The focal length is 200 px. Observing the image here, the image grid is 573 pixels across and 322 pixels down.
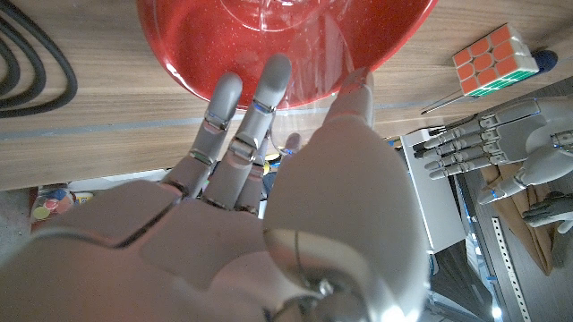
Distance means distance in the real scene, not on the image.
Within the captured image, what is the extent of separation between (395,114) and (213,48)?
0.48 m

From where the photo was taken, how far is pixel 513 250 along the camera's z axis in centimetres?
148.9

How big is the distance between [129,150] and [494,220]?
2323 mm

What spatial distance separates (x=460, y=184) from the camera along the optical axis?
174.9cm

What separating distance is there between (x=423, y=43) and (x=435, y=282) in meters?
2.55

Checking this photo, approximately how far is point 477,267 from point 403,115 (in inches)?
80.72

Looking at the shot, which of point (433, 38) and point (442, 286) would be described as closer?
point (433, 38)

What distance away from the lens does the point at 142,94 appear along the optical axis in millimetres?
217

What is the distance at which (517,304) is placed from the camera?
1514 millimetres

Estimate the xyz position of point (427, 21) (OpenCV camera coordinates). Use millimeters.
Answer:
(149, -138, 205)

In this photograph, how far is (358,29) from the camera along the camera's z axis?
0.510 feet

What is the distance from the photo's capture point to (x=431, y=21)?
0.676 ft

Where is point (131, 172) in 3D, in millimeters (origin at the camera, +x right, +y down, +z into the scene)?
(-362, 14, 474)

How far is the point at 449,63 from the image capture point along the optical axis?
0.30 meters

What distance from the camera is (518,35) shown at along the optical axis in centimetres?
24.2

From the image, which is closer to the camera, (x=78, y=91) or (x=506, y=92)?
(x=78, y=91)

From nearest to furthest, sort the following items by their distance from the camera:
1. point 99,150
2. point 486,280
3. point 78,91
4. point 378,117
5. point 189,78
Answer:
point 189,78 < point 78,91 < point 99,150 < point 378,117 < point 486,280

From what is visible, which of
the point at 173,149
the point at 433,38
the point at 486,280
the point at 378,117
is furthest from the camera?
the point at 486,280

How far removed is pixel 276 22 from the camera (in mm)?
160

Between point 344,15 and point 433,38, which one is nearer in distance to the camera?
point 344,15

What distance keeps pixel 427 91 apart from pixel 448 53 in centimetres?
13.3

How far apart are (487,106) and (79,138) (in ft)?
3.30

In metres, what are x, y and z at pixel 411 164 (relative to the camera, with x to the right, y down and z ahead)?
(1.104, -0.013, 1.701)
